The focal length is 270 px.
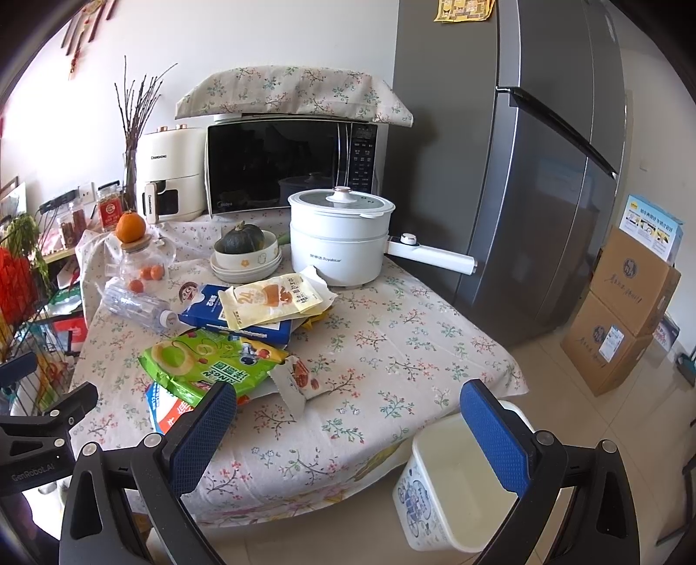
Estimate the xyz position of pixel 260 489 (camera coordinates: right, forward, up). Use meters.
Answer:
(-0.101, 0.240, -0.208)

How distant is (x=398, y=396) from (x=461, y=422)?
140 mm

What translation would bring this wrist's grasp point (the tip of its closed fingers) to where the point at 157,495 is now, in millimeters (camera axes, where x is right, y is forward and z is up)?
(-52, -86, -13)

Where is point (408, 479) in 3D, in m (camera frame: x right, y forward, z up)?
(0.099, 0.380, -0.295)

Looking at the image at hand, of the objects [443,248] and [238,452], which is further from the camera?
[443,248]

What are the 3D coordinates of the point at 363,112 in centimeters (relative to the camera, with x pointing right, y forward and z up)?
(3.4, 55.1, 49.2)

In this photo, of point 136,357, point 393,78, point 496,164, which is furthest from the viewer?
point 393,78

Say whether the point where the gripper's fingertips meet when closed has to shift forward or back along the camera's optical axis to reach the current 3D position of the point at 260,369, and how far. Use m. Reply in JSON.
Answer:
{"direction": "forward", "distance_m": 0.191}

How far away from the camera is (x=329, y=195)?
599 millimetres

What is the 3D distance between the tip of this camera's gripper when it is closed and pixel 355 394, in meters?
0.243

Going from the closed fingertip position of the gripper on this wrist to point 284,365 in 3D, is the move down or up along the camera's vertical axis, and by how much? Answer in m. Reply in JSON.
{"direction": "down", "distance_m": 0.039}

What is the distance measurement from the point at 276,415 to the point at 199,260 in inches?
20.37

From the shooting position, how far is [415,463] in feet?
1.161

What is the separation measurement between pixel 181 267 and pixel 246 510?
600 mm

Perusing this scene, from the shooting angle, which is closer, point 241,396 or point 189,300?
point 241,396

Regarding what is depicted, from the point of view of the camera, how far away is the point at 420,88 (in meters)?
0.629

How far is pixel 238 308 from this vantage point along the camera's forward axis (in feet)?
1.239

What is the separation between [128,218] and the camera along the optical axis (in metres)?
0.423

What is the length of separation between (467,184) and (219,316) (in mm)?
619

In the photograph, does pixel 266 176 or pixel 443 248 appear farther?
pixel 443 248

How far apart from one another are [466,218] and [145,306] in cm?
73.7

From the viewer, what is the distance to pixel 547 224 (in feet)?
1.882

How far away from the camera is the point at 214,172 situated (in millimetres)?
544

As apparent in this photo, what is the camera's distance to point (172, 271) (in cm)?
59.3

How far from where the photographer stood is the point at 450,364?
0.415 m

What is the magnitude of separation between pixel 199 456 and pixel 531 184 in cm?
71.8

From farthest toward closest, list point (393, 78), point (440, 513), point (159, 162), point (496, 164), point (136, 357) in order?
point (393, 78) > point (159, 162) > point (496, 164) > point (136, 357) > point (440, 513)
